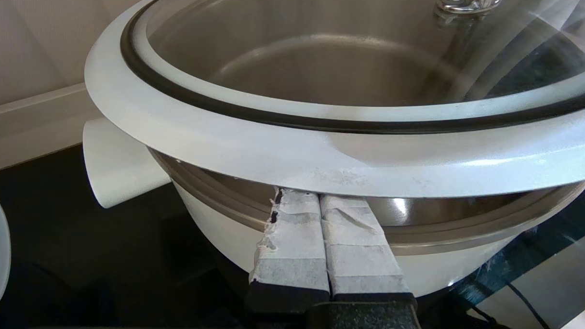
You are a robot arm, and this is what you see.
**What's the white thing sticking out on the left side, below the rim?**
the pot's side handle

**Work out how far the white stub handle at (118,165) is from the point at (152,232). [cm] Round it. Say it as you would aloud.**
nine centimetres

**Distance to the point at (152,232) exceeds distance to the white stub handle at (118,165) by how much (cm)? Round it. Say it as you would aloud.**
seven centimetres

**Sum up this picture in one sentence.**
A gripper with white-taped fingers is at the rim of a glass lid sitting tilted on a white pot.

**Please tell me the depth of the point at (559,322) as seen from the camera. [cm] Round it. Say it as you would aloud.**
twenty-three centimetres

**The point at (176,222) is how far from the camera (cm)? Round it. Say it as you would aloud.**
twenty-eight centimetres

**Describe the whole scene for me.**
A white pot with a metallic interior sits on a dark, glossy surface, with a clear lid resting unevenly on top so there's a gap at the front. Two gripper fingers wrapped in worn white tape reach up from the bottom to the lid's rim. A pale wall is visible at the upper left.

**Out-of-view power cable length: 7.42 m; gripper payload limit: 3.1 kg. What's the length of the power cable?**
7.42 m

